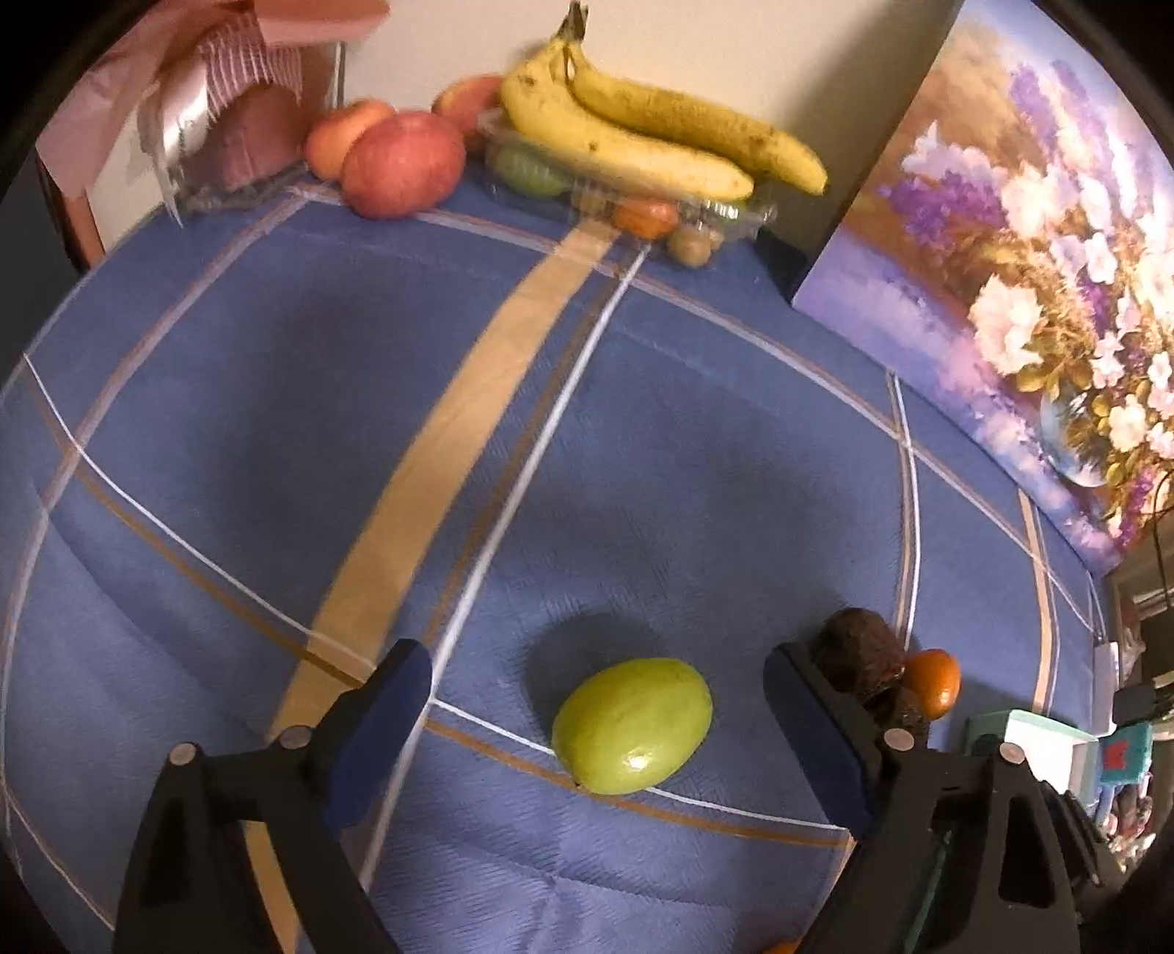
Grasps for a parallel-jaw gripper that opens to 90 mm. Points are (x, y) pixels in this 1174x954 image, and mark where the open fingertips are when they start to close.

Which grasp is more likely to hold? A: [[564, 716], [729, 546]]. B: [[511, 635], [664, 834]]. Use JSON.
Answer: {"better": "B", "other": "finger_hits_object"}

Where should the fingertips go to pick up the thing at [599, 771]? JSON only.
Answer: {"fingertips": [[561, 651], [680, 780]]}

